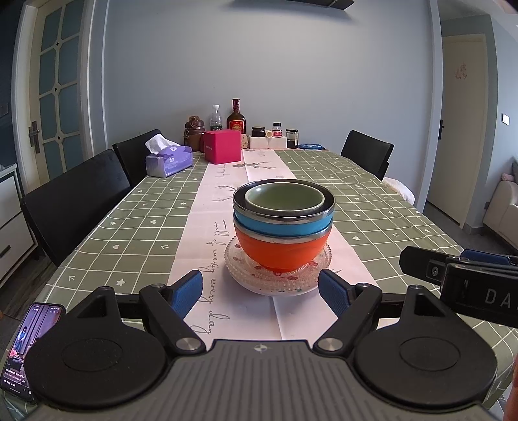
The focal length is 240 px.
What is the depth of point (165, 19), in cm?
89.0
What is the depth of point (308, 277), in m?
0.30
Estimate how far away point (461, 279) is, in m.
0.07
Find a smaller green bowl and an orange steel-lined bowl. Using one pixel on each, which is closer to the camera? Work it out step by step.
Smaller green bowl: at (285, 199), depth ≈ 30.9 cm
Orange steel-lined bowl: at (279, 256), depth ≈ 27.2 cm
Depths: 27.2 < 30.9
Closer: orange steel-lined bowl
